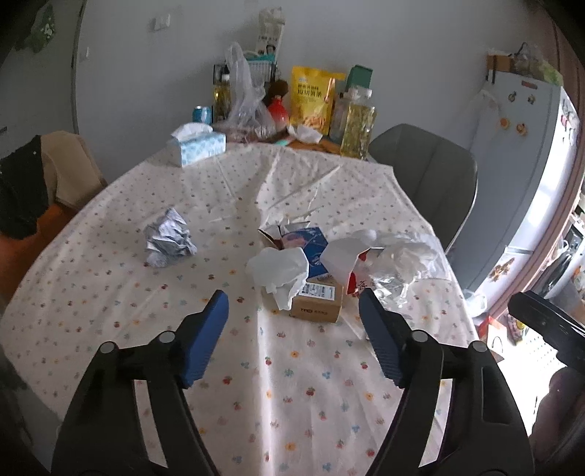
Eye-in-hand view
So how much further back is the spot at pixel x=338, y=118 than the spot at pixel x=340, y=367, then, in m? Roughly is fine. About 0.62 metres
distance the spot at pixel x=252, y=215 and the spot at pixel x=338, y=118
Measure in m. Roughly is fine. About 0.68 metres
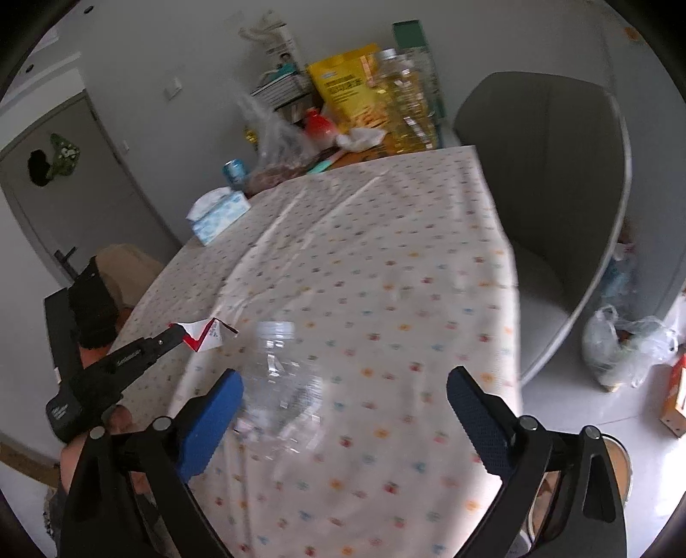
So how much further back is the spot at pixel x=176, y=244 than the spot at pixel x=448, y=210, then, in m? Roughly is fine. About 1.40 metres
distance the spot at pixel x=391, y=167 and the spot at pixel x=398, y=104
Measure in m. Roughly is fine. About 0.13 metres
